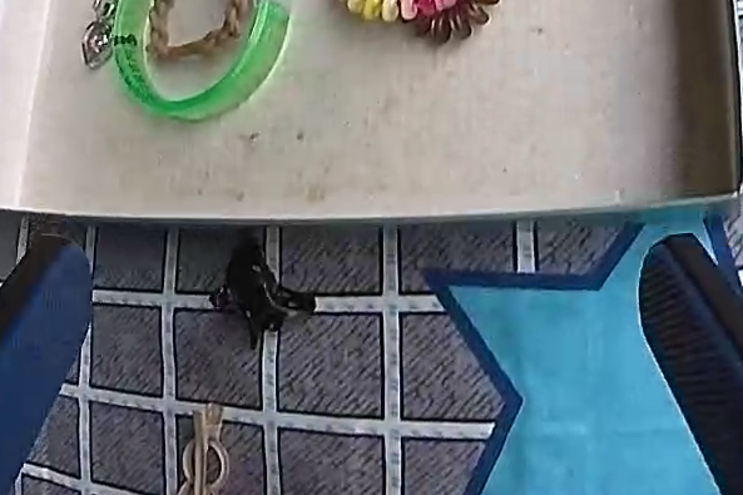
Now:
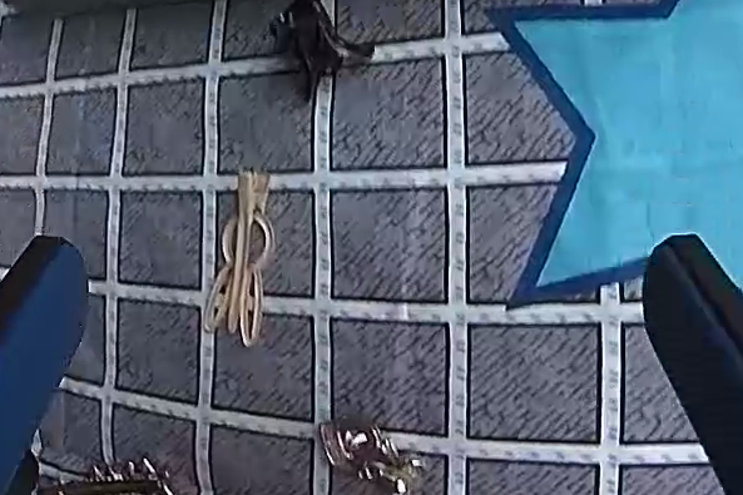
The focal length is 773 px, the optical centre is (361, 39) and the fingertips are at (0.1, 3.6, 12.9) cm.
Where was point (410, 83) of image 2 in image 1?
[350, 336]
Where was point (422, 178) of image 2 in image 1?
[361, 426]
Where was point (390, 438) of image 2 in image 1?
out of view
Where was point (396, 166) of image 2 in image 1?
[337, 413]
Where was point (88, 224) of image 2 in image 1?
[61, 426]
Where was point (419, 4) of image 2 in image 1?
[358, 258]
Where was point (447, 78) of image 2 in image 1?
[385, 335]
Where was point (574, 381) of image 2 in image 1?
out of view
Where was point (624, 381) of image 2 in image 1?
out of view
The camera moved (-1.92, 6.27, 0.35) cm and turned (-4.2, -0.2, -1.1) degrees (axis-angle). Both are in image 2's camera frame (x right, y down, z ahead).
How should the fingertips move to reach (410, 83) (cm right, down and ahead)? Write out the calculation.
Match in image 1: (350, 336)
Lens distortion: too large to triangulate
Estimated depth ~ 23.3 cm
Right of the camera = (x - centre x) * depth / focal length = (410 - 361) * 23.3 / 773 = 1.5 cm
Down from the camera = (y - centre y) * depth / focal length = (83 - 39) * 23.3 / 773 = 1.3 cm
Offset = (right, down, depth) - fingertips = (1.5, 1.3, 23.3) - (0.1, 3.6, 12.9) = (1.4, -2.3, 10.4) cm
Is that point where the fingertips would close? no
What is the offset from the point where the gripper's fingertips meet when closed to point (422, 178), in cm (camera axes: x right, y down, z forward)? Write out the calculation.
Match in image 1: (361, 426)
Lens distortion: too large to triangulate
Estimated depth ~ 22.2 cm
Right of the camera = (x - centre x) * depth / focal length = (422 - 361) * 22.2 / 773 = 1.8 cm
Down from the camera = (y - centre y) * depth / focal length = (178 - 39) * 22.2 / 773 = 4.0 cm
Offset = (right, down, depth) - fingertips = (1.8, 4.0, 22.2) - (0.1, 3.6, 12.9) = (1.7, 0.4, 9.3) cm
Is that point where the fingertips would close? no
